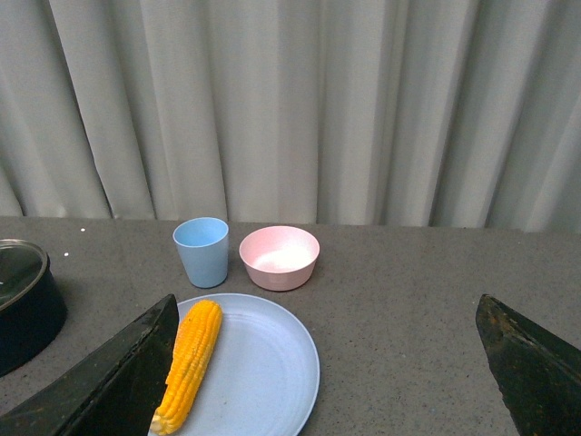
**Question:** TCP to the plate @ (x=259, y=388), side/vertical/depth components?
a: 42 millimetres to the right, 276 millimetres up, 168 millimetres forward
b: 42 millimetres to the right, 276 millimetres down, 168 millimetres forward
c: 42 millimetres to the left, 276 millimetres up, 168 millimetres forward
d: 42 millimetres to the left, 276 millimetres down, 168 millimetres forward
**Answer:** d: 42 millimetres to the left, 276 millimetres down, 168 millimetres forward

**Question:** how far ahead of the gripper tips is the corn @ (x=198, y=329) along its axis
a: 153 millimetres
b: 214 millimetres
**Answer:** b: 214 millimetres

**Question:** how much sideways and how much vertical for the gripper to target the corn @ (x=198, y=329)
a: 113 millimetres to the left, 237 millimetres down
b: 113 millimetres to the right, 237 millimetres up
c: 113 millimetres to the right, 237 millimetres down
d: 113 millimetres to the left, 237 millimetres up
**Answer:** a: 113 millimetres to the left, 237 millimetres down

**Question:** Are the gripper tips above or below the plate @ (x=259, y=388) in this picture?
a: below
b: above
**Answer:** b: above

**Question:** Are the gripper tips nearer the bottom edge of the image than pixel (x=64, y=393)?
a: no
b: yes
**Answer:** a: no

